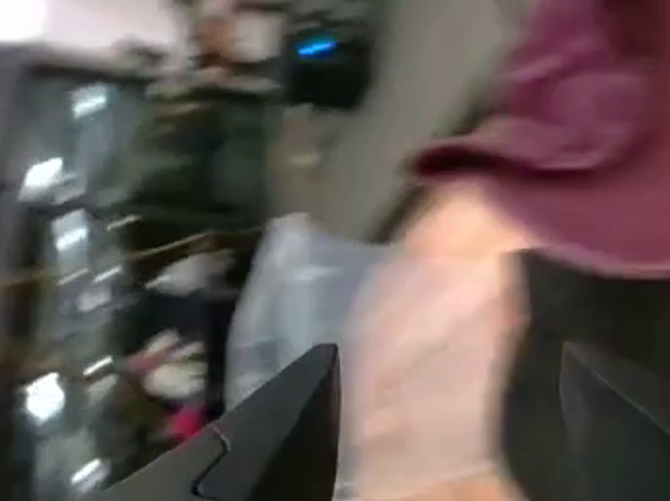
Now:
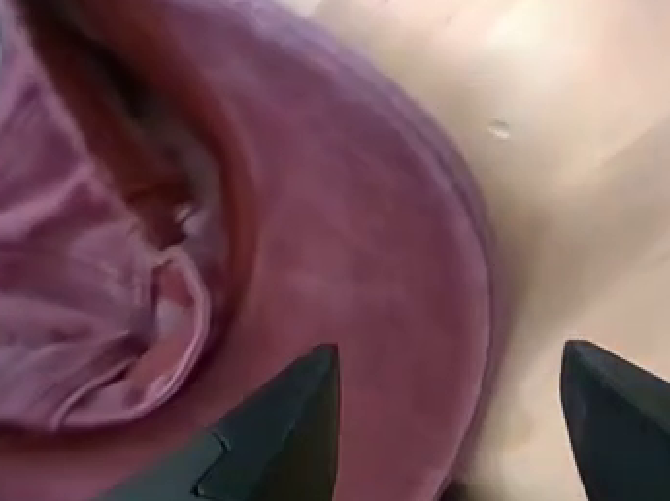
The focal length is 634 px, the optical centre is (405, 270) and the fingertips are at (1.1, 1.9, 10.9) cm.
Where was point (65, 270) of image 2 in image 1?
[551, 104]
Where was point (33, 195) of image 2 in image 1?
[545, 54]
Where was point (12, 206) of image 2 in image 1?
[530, 63]
